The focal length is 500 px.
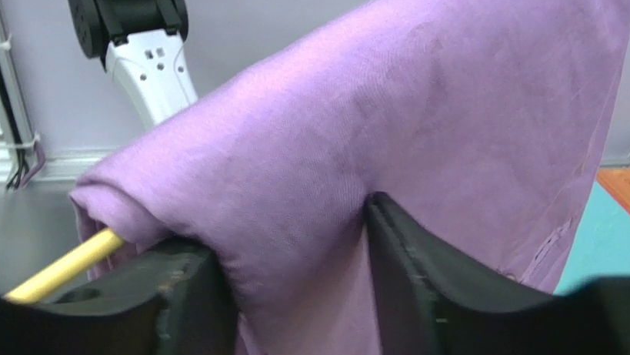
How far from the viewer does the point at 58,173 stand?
649 millimetres

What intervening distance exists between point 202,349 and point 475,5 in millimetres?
142

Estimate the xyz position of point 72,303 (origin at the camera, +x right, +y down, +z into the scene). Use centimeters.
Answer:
(-3.5, 1.8, 7.2)

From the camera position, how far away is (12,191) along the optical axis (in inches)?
24.33

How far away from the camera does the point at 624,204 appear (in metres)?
0.74

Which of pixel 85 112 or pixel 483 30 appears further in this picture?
pixel 85 112

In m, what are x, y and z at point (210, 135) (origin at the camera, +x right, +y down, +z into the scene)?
(-0.024, -0.010, 0.115)

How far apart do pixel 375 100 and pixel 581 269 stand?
0.56m

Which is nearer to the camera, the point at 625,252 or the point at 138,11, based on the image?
the point at 138,11

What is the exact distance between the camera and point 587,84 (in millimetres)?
223

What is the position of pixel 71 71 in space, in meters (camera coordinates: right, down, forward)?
(-0.302, -0.132, 0.600)

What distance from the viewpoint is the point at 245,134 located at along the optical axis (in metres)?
0.12

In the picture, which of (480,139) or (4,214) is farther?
(4,214)

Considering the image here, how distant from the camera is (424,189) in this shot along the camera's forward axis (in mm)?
176

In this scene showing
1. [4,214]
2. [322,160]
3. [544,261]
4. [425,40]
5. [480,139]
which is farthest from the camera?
[4,214]

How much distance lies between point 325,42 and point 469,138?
0.236ft

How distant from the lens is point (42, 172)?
645 mm

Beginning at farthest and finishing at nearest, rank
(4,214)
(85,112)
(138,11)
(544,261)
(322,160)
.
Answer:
(85,112) → (4,214) → (138,11) → (544,261) → (322,160)

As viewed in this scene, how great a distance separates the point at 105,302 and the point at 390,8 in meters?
0.13

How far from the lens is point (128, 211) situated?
0.11m

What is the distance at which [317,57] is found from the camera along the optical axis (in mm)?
139

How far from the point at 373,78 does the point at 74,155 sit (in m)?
0.63

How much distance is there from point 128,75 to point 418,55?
0.32 metres
